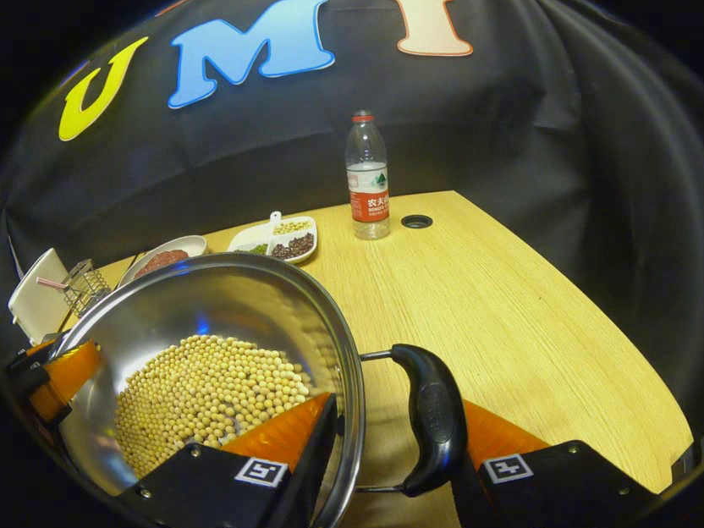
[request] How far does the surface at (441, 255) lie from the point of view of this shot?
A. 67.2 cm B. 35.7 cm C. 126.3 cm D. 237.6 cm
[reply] B
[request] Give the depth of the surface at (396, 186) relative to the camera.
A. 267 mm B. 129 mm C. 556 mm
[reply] C
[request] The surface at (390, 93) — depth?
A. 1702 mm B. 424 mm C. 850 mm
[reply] B
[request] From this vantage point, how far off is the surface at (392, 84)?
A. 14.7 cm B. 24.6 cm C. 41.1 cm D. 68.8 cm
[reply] C
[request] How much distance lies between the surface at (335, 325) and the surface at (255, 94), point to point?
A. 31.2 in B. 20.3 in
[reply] B
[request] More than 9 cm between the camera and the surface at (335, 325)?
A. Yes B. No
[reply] A
